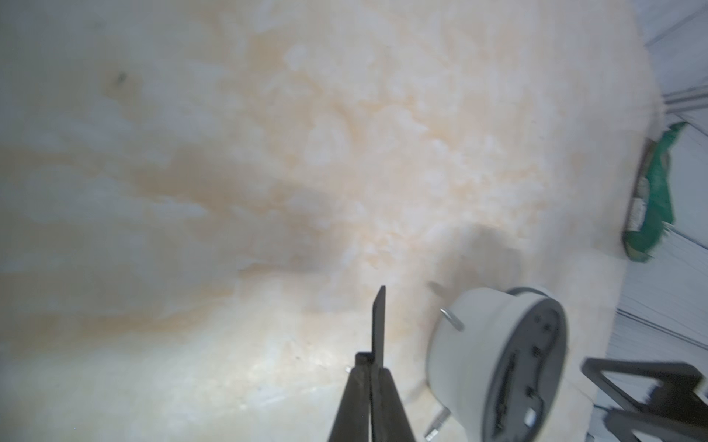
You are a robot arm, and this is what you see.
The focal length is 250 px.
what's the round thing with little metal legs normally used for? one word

timekeeping

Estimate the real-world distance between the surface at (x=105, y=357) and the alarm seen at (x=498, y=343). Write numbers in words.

One hundred eighty-nine millimetres

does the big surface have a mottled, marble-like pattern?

yes, it does

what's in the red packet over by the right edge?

The packet by the right edge is green, not red, and its contents can't be seen.

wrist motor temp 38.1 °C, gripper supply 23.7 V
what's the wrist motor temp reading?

38.1 °C

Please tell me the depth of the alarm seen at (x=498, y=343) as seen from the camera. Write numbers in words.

One hundred fifty-four millimetres

